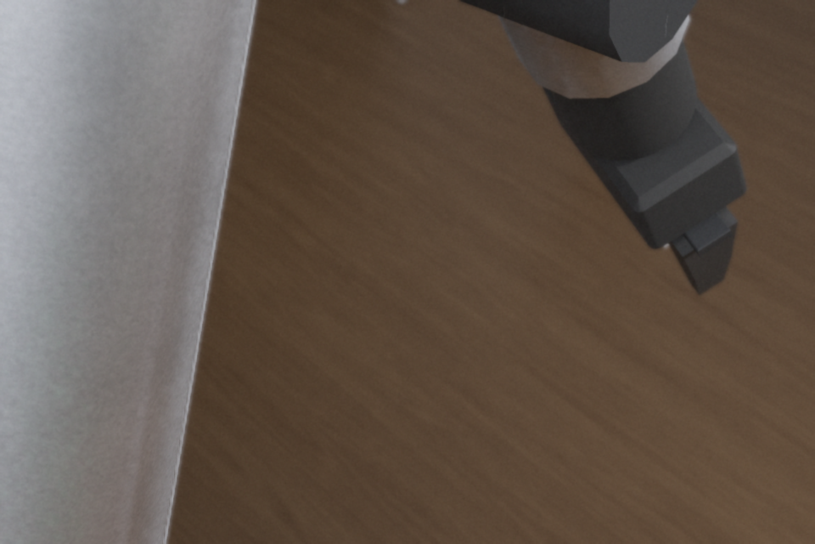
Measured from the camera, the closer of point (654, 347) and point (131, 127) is point (131, 127).
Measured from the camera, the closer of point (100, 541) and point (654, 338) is point (100, 541).
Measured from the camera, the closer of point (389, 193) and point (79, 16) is point (79, 16).
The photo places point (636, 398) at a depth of 185 centimetres.
